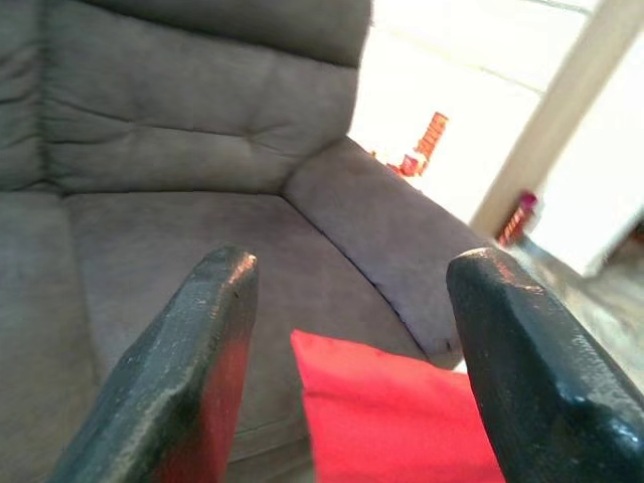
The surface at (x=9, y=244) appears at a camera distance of 53.3 centimeters.
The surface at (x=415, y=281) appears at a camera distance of 72.0 centimeters.
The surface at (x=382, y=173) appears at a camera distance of 92.1 centimeters.
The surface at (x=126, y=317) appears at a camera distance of 51.2 centimeters.
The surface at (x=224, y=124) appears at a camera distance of 82.6 centimeters.
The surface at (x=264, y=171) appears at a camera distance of 89.2 centimeters.
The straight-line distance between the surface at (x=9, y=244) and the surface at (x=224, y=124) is 43.4 centimeters.
